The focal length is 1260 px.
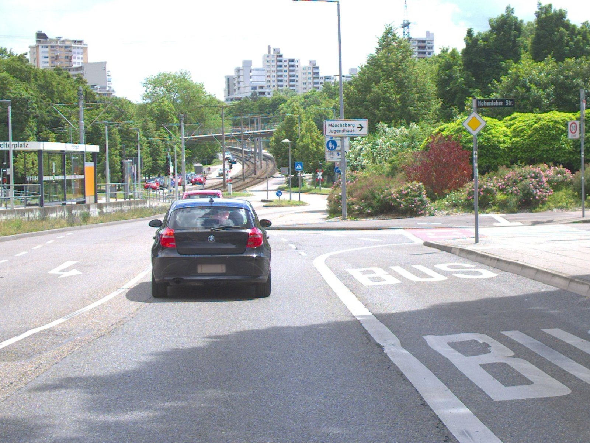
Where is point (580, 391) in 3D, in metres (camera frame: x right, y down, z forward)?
(2.12, 1.25, 9.40)

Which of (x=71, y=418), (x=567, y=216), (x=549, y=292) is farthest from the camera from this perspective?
(x=567, y=216)

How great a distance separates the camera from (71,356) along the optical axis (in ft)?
38.4

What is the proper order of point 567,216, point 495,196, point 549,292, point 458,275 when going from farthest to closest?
point 495,196, point 567,216, point 458,275, point 549,292

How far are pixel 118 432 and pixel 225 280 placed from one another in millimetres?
8891

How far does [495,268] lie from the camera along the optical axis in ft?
72.1

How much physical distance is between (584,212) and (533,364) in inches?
1268

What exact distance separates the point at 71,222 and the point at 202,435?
3721 centimetres

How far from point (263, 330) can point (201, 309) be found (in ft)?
8.05

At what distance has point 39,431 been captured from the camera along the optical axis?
812 cm

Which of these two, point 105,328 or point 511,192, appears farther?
point 511,192

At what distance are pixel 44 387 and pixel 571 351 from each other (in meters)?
4.79

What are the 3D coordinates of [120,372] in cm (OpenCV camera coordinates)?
(-147, 126, 1064)

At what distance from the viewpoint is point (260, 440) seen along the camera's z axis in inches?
310

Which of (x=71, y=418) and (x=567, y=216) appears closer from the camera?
(x=71, y=418)

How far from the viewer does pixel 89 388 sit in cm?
983

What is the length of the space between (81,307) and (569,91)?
178 feet

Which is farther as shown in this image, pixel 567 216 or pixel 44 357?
pixel 567 216

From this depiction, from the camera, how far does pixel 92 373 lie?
1058cm

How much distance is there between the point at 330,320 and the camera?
15032 millimetres

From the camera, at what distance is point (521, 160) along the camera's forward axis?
56.8 meters

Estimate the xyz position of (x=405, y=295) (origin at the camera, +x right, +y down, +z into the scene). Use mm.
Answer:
(1554, 1035, 17770)

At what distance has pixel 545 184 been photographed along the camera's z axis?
45.6 m
